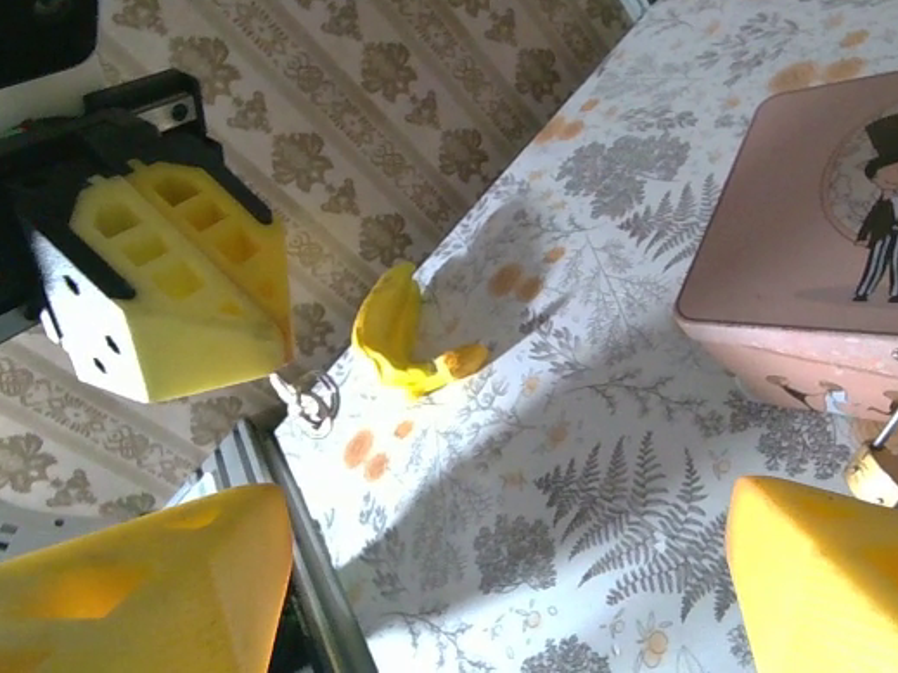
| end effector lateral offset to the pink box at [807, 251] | 155 mm right |
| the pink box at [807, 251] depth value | 338 mm |
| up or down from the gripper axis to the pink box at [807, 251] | down |
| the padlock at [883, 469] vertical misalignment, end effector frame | 148 mm down |
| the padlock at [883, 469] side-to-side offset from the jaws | 177 mm right |
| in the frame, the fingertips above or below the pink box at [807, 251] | below |
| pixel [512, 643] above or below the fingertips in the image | below |
